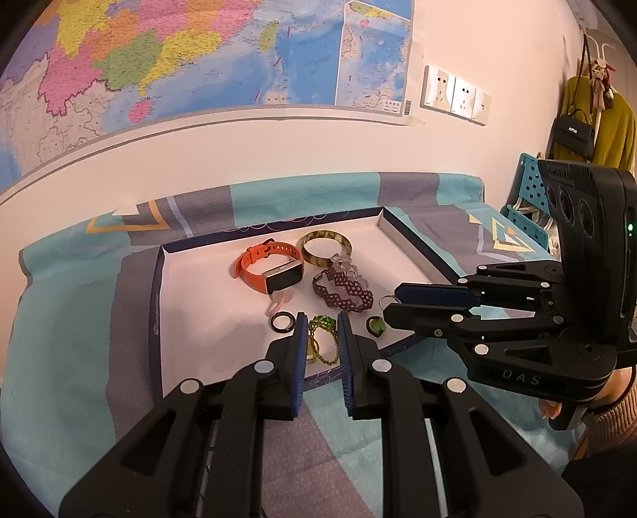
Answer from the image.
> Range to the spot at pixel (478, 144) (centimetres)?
Approx. 48.7 centimetres.
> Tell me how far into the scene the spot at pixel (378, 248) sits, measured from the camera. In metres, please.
Approx. 0.311 metres.
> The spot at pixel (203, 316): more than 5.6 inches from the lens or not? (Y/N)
Y.
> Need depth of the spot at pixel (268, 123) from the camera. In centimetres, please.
Approx. 30.0 centimetres.
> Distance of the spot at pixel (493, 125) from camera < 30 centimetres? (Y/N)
N.
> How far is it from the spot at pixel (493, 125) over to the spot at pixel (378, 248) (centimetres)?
Approx. 54.0 centimetres.
